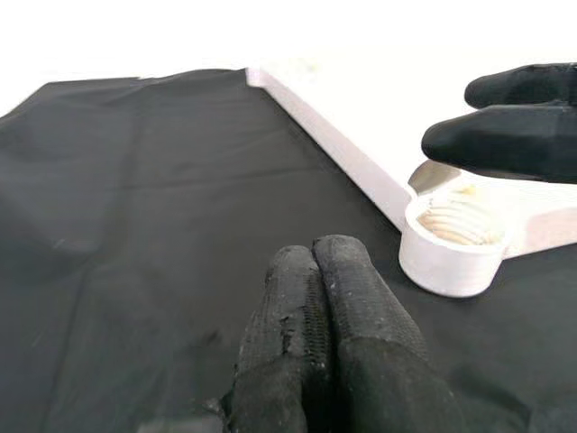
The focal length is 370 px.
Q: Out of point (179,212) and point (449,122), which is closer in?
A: point (449,122)
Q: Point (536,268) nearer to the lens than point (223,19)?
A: yes
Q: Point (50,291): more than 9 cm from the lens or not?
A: yes
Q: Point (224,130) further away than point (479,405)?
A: yes
